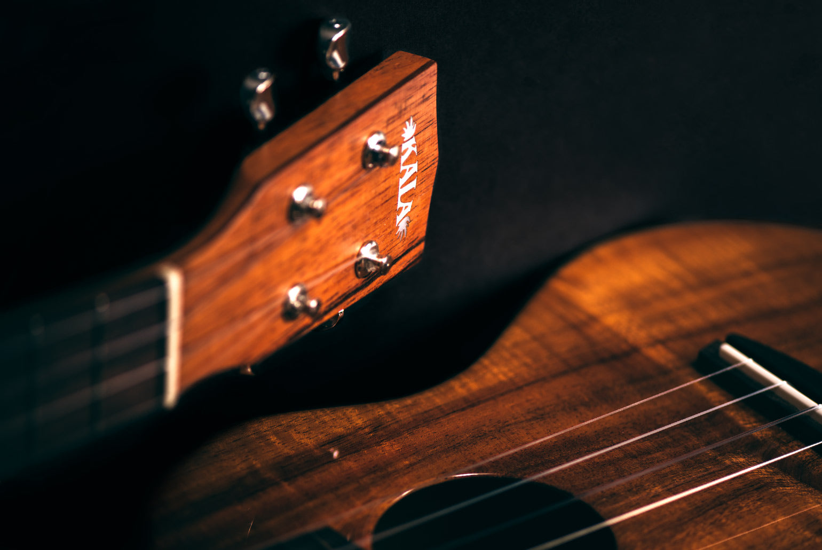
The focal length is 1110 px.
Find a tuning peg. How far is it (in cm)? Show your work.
Location: (334, 46)
Edge pixels: (332, 80), (336, 17)
Apparent size = √((336 - 332)² + (80 - 17)²) = 63 px
Physical size ≈ 1.8 cm
Depth = focal length · physical size / apparent size = 1110 · 1.8 / 63 = 31.7 cm
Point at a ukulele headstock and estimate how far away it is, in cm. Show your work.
Location: (311, 222)
Edge pixels: (171, 400), (435, 64)
Apparent size = √((435 - 171)² + (400 - 64)²) = 427 px
Physical size ≈ 11.5 cm
Depth = focal length · physical size / apparent size = 1110 · 11.5 / 427 = 29.9 cm
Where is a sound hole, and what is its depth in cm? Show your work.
Location: (488, 518)
Edge pixels: (380, 518), (602, 518)
Apparent size = 602 - 380 = 222 px
Physical size ≈ 6.6 cm
Depth = focal length · physical size / apparent size = 1110 · 6.6 / 222 = 33.0 cm
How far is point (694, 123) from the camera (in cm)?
45.9
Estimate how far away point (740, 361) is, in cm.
38.7
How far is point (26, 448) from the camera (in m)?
0.261
